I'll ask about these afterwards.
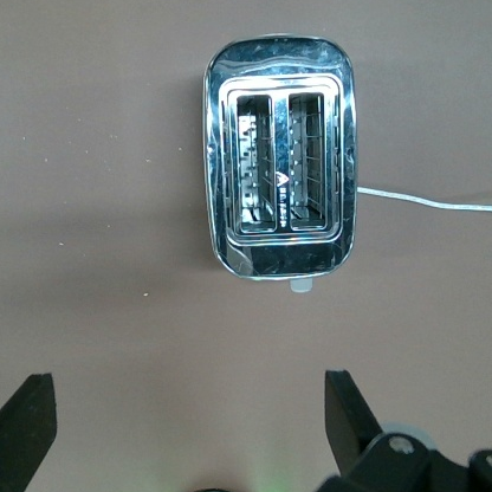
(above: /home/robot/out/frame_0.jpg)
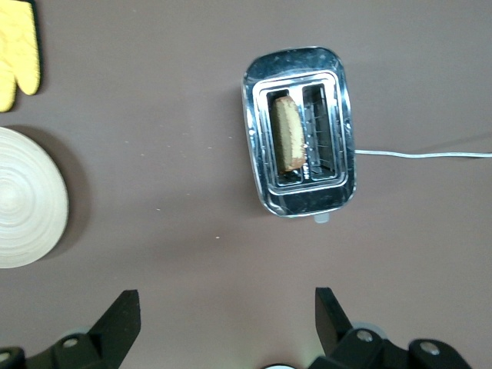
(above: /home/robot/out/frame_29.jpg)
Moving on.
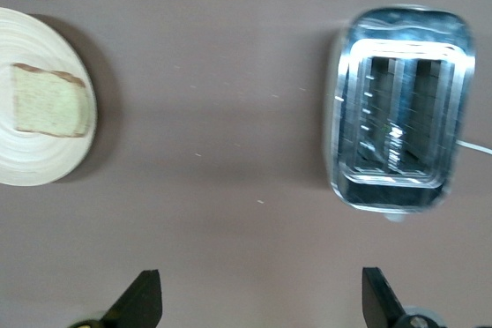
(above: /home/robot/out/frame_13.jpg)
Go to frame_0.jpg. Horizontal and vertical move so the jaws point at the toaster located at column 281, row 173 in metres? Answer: right by 0.075 m, up by 0.065 m
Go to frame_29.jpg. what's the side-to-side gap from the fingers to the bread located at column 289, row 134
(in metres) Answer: right by 0.070 m
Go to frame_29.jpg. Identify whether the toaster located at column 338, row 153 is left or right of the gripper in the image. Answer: right
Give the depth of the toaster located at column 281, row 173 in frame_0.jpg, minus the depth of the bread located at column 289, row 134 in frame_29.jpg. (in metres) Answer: 0.062 m
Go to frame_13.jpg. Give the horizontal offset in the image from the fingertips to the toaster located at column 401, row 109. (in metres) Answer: right by 0.153 m
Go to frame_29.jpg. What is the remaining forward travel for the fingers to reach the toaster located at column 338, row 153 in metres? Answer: 0.293 m
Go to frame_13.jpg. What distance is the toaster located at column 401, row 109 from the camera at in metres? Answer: 0.405 m
